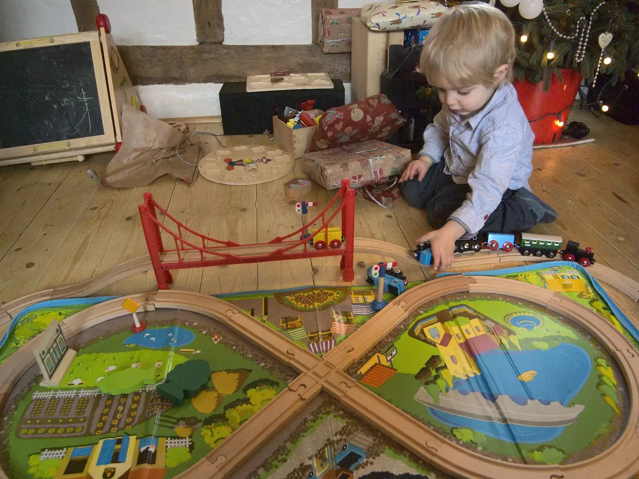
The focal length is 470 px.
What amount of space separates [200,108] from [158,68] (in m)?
0.25

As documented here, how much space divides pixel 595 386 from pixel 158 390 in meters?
0.82

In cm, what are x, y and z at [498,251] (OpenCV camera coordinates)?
(48, 3, 126)

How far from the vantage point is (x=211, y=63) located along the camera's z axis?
224 centimetres

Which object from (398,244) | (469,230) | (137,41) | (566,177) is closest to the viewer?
(469,230)

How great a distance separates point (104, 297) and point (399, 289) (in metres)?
0.70

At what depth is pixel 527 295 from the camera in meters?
1.10

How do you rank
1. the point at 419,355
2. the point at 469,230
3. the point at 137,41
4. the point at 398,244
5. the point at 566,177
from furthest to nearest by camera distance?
the point at 137,41
the point at 566,177
the point at 398,244
the point at 469,230
the point at 419,355

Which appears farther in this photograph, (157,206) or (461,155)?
(461,155)

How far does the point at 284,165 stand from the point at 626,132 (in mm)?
1538

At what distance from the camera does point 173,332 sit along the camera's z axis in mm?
1033

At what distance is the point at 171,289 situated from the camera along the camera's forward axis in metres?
1.19

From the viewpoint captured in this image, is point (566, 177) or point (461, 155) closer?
point (461, 155)

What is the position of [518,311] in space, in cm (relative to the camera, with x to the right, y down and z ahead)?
(46, 16, 107)

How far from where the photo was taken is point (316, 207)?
1.54 meters

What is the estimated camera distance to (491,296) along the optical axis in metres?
1.12

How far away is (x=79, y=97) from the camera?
73.2 inches

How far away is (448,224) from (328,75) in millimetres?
1376

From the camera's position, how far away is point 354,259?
1.28 metres

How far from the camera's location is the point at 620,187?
5.36 ft

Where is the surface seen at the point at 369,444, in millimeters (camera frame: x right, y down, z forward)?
(85, 349, 803)

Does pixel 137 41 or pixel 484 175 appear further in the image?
pixel 137 41

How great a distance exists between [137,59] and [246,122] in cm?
60
